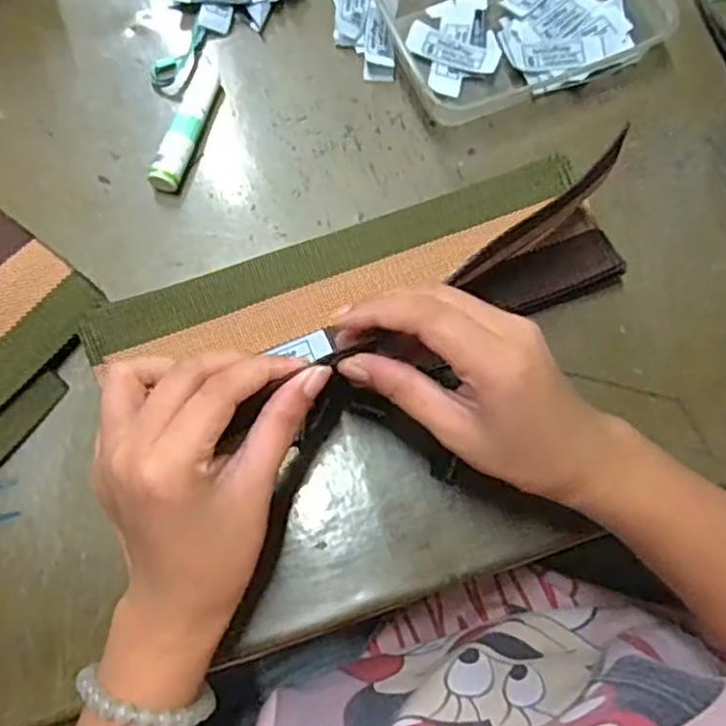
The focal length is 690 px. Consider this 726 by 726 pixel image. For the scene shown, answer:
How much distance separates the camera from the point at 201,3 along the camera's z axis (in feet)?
1.452

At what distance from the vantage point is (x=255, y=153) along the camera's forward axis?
0.427m

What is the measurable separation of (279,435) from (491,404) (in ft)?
0.295

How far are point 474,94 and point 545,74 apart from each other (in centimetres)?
4.7

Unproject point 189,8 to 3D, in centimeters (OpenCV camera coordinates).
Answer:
(-11.2, -23.0, 44.2)

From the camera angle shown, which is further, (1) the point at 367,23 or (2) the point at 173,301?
(1) the point at 367,23

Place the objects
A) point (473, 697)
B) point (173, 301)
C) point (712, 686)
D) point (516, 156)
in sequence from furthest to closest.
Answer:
point (516, 156) > point (173, 301) > point (473, 697) > point (712, 686)

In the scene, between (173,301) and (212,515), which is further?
(173,301)

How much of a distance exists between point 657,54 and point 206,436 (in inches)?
15.46

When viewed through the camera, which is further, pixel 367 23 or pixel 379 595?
pixel 367 23

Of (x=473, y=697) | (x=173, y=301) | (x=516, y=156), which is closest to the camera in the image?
(x=473, y=697)

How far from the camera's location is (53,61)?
43.7 centimetres

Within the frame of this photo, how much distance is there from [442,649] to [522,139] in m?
0.328

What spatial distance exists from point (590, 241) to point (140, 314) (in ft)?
0.846

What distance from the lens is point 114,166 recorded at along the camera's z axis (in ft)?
1.392

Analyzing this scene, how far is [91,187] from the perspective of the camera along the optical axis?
1.373 ft

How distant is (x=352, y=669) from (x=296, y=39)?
0.411 metres

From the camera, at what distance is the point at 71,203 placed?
1.358ft

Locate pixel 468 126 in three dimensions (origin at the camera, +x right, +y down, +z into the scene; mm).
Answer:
(67, -152, 439)

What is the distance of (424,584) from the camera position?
0.369m

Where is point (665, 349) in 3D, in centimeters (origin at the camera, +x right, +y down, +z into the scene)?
(17.6, -0.8, 40.4)

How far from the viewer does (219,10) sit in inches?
17.47

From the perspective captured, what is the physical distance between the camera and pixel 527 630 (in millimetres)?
432
